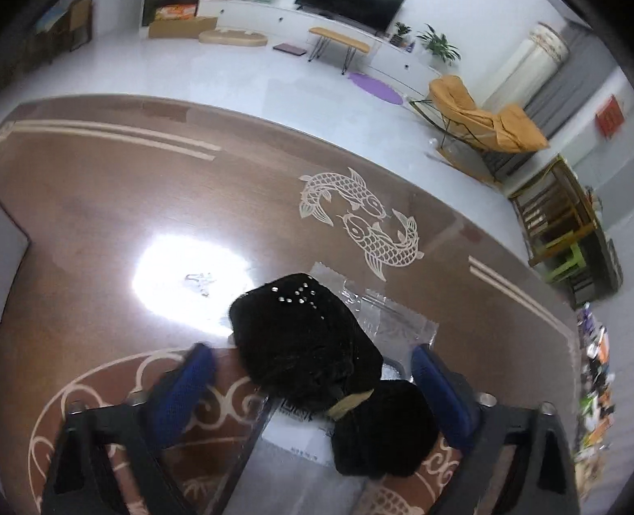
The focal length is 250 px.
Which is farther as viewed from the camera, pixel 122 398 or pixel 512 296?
pixel 512 296

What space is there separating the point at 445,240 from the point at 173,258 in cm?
23.5

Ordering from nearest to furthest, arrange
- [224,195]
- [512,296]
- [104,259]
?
[104,259] → [224,195] → [512,296]

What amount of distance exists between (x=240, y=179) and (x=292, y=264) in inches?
3.08

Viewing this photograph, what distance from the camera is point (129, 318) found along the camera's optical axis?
0.341 ft

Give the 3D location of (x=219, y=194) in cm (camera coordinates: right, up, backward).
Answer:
(-6.8, 4.4, -16.2)

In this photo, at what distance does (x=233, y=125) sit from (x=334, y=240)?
0.487 ft

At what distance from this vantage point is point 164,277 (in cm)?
12.2

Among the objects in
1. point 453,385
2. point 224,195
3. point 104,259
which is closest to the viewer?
point 453,385

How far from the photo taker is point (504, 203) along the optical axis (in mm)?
1540

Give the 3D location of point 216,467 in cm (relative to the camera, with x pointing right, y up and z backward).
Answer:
(-4.7, -9.6, -7.8)

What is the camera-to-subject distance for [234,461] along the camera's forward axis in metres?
0.083

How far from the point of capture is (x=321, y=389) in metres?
0.098

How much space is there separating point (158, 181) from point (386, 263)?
18.0cm

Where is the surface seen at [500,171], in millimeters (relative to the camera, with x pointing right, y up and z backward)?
(1520, 740, -1590)

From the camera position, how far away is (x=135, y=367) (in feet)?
0.308

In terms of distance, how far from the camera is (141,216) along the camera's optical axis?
0.433ft

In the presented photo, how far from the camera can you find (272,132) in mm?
213

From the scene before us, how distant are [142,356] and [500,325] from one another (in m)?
0.306

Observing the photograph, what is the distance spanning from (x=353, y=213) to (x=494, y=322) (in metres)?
0.183

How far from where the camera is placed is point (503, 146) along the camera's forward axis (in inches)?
43.90

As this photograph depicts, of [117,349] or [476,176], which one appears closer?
[117,349]

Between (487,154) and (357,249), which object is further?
(487,154)
